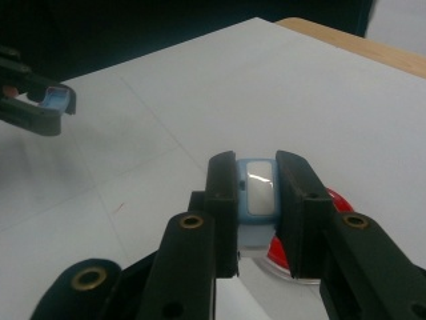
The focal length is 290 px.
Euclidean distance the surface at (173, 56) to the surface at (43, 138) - 227 mm
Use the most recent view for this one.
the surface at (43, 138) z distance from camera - 347 mm
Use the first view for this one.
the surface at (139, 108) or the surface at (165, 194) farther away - the surface at (139, 108)
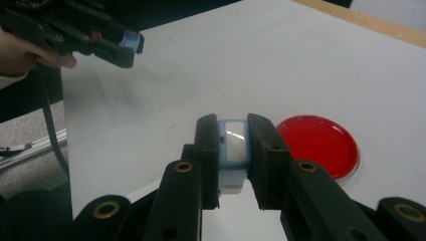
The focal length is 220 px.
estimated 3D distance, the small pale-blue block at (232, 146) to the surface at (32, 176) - 1184 mm
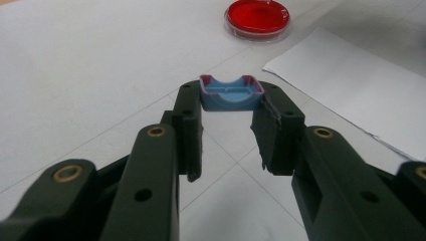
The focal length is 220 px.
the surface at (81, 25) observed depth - 270 mm
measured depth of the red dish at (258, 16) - 262 mm
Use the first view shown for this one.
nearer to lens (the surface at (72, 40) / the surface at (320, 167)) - the surface at (320, 167)
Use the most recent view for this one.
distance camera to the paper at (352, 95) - 202 mm
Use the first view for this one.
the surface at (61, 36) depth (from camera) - 917 mm
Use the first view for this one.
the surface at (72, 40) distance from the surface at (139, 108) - 732 mm
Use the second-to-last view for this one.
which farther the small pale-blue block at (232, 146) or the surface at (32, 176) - the surface at (32, 176)
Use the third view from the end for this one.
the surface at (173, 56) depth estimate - 464 mm
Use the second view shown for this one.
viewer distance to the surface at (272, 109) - 265 mm
